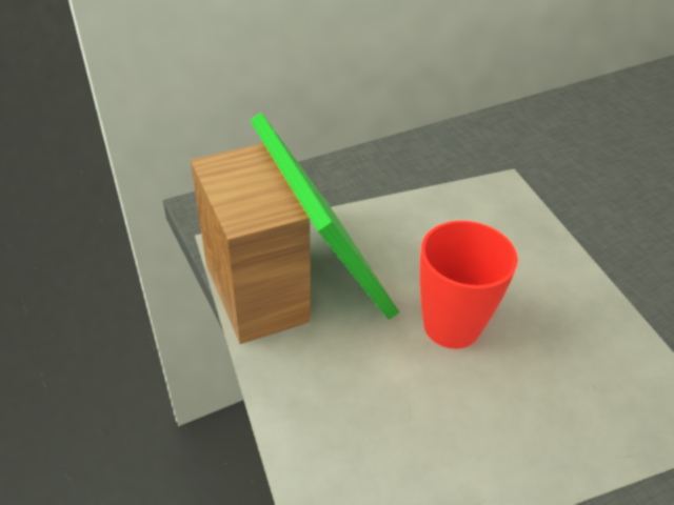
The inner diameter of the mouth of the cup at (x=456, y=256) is 0.065 metres.
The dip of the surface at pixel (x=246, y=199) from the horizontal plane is 0 degrees.
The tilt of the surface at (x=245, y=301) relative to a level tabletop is 90 degrees.
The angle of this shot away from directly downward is 45 degrees.
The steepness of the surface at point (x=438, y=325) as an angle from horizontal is 80 degrees.
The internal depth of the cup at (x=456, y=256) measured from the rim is 0.081 metres.
